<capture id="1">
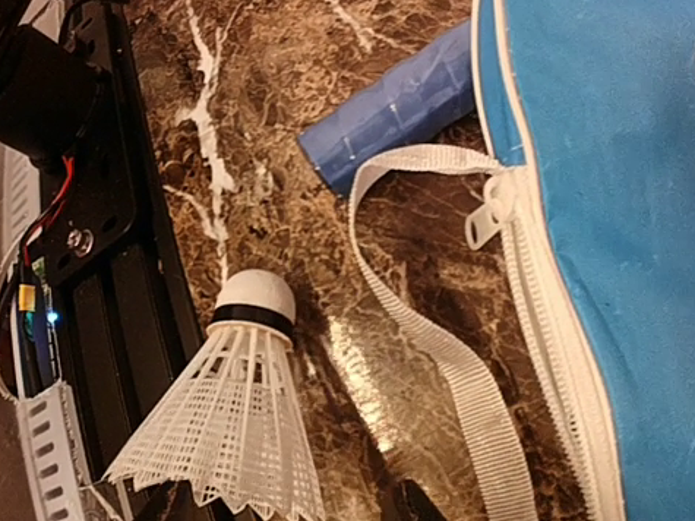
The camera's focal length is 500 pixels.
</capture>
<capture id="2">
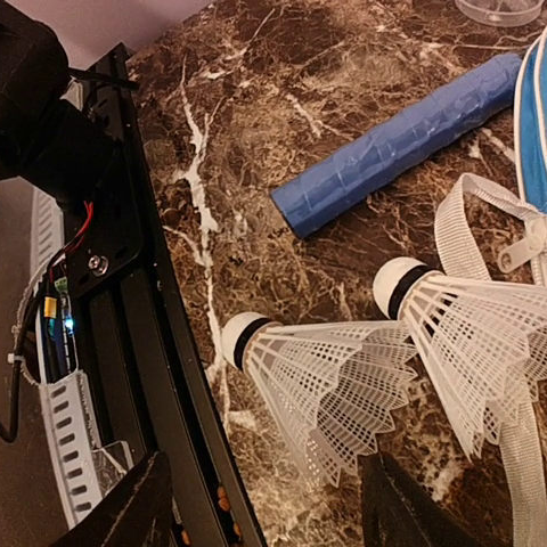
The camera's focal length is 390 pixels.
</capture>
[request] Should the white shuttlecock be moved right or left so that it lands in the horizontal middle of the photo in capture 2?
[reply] left
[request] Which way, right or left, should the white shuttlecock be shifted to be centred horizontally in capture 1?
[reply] right
